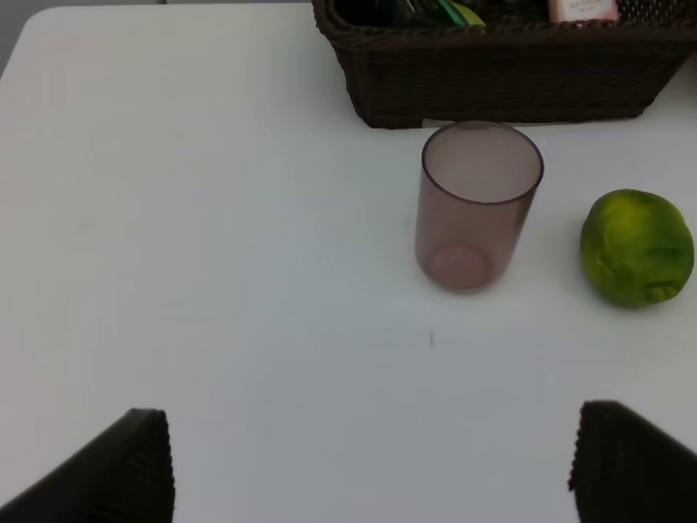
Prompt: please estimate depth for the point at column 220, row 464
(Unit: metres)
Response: about 0.368 m

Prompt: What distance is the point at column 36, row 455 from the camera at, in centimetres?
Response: about 36.9 cm

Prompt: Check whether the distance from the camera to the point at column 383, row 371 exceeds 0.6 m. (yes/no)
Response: no

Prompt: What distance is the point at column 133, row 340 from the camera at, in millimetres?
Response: about 414 mm

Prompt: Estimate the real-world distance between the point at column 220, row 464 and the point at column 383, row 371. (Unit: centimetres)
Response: about 10.9 cm

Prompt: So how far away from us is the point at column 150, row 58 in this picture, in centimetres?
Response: about 58.7 cm

